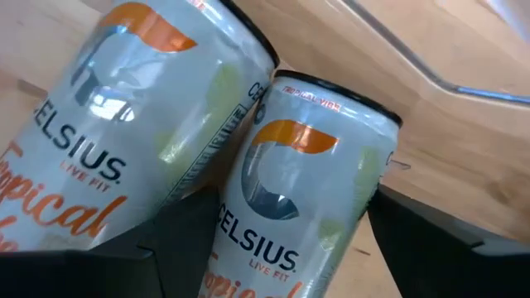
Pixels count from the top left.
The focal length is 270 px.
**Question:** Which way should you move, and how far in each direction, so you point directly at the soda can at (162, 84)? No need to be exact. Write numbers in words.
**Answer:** Four centimetres left, five centimetres up.

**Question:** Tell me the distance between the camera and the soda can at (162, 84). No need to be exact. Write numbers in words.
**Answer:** Seven centimetres.

